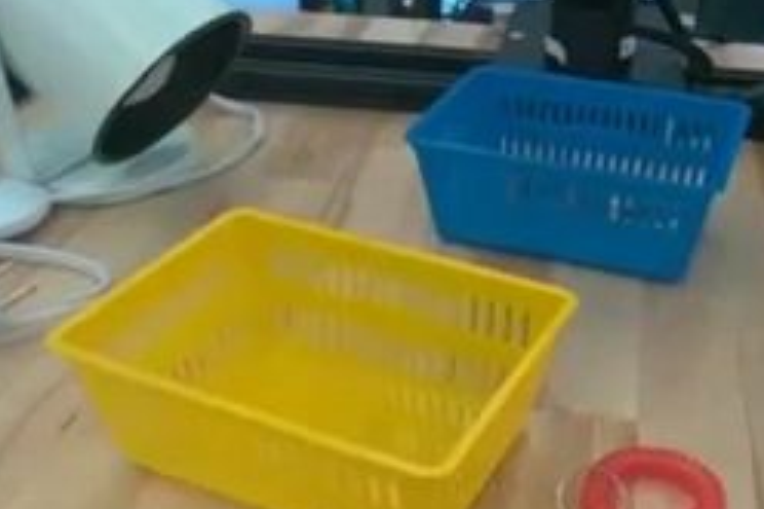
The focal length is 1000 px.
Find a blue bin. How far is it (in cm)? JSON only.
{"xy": [571, 177], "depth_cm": 45.9}
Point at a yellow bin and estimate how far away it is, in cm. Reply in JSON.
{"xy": [309, 362], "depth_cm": 41.7}
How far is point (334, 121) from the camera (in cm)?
63.1
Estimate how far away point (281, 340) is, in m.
0.420
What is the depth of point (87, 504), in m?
0.351
